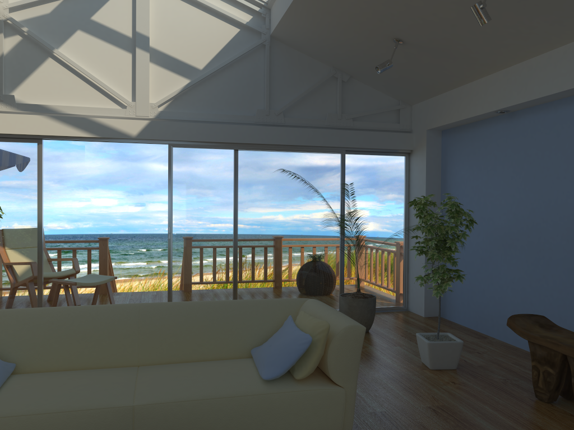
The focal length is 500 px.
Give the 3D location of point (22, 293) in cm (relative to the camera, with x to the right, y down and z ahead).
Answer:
(-275, 81, 515)

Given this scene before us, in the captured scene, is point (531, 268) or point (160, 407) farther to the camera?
point (531, 268)

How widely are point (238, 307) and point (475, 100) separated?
325 centimetres

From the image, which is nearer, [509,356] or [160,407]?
[160,407]

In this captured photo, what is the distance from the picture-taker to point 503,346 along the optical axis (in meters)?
4.64

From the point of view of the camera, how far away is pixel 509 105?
443 centimetres

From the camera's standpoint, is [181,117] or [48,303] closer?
[181,117]

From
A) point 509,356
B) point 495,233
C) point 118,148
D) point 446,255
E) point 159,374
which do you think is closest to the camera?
point 159,374

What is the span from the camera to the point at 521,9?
11.9ft

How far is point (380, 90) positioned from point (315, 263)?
225 cm

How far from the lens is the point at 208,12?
556cm

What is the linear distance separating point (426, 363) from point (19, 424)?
9.63 feet

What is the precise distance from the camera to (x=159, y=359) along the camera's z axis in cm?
301

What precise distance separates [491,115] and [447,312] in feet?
7.50

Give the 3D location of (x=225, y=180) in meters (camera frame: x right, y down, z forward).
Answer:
(-0.69, -0.39, 5.61)

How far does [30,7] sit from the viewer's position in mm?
5106

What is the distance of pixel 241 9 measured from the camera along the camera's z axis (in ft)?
18.5

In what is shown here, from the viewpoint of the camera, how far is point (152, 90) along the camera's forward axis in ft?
17.8

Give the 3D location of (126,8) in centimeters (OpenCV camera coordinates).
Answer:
(-172, -222, 534)

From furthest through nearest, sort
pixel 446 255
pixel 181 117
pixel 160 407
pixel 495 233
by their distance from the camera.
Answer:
pixel 181 117 → pixel 495 233 → pixel 446 255 → pixel 160 407

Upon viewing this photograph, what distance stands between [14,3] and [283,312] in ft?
14.0

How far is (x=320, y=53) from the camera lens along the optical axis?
5657 mm

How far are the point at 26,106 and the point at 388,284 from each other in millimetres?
4529
